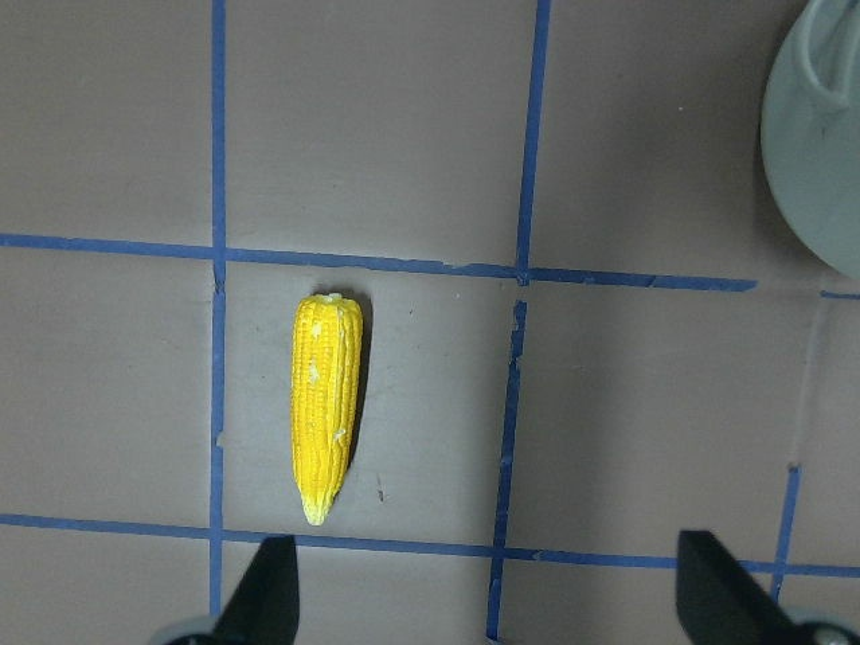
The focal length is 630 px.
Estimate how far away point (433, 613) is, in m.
0.529
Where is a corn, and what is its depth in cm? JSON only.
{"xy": [327, 329], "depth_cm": 43.9}
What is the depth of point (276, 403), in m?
0.500
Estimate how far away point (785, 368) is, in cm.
49.0
